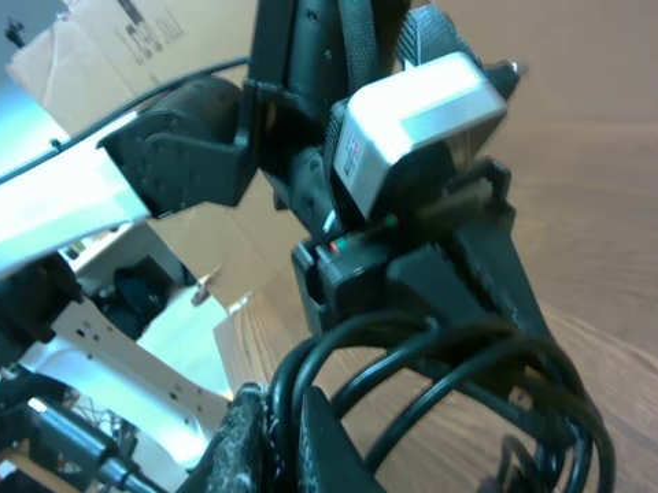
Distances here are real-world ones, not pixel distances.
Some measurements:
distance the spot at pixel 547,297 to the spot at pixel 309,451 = 22.9 inches.
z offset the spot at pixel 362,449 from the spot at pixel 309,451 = 19.0 inches.
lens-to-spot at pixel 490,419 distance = 19.4 inches.
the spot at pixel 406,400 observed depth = 22.5 inches.
